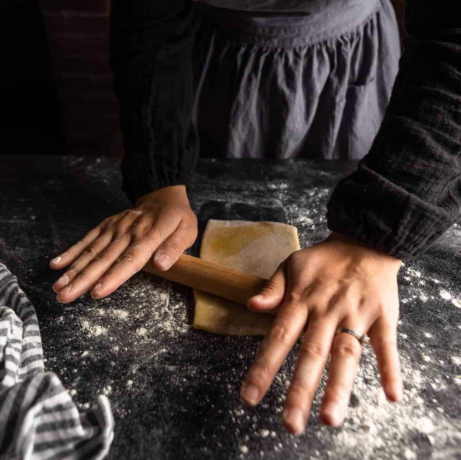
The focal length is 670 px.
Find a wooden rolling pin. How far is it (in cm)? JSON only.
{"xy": [211, 278], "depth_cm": 70.9}
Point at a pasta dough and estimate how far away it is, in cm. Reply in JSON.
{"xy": [247, 259], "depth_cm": 76.7}
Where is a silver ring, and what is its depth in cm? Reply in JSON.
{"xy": [355, 335], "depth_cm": 59.3}
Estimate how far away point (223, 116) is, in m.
1.01
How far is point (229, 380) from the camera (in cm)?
64.1
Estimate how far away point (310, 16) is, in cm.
88.5
